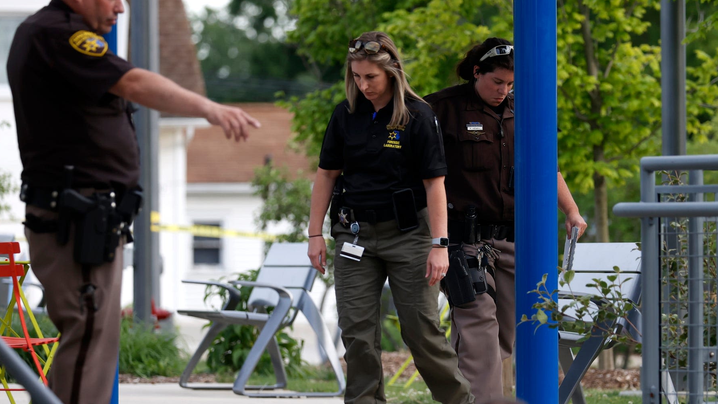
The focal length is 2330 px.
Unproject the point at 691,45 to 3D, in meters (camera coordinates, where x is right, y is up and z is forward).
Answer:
(8.61, 4.07, 60.23)

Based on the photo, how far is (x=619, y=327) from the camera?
11612mm

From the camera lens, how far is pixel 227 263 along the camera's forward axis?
214 ft

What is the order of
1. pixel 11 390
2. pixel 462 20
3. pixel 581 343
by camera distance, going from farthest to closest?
pixel 462 20 > pixel 581 343 > pixel 11 390

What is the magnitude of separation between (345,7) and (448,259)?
18661 mm

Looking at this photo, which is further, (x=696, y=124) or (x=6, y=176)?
(x=6, y=176)

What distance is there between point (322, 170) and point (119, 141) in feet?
10.9

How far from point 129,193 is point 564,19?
1686 centimetres

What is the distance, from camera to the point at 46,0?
4978 centimetres

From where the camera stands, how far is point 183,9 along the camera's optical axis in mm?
62748

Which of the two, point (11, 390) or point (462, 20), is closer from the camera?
point (11, 390)

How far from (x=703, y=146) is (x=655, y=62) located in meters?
19.0

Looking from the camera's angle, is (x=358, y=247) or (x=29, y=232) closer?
(x=29, y=232)

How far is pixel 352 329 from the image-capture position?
11.2 m

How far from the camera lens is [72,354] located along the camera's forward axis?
814 cm

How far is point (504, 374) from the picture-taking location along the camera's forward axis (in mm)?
14580

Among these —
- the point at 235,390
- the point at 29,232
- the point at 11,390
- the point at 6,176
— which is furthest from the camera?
the point at 6,176

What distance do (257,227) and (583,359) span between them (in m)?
35.4

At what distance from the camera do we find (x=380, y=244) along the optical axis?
1120 cm

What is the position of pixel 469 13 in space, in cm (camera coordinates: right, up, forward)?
(128, 218, 2692)

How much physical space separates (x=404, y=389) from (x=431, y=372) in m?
9.98

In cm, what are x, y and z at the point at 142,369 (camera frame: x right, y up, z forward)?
(-214, -166, 2303)

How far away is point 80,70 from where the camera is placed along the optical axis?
7.95 metres
